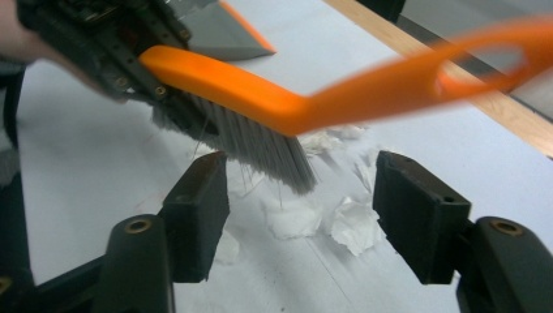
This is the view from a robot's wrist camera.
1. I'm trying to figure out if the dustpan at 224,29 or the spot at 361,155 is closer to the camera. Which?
Pretty sure it's the spot at 361,155.
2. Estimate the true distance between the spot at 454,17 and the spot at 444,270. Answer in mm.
Straight line: 1867 mm.
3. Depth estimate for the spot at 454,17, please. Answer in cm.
Roughly 150.7 cm from the viewpoint.
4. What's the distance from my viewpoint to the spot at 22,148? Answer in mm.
Estimated at 286 mm.
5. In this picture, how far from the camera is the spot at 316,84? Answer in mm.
Looks like 379 mm.
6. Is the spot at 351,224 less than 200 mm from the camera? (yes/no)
No
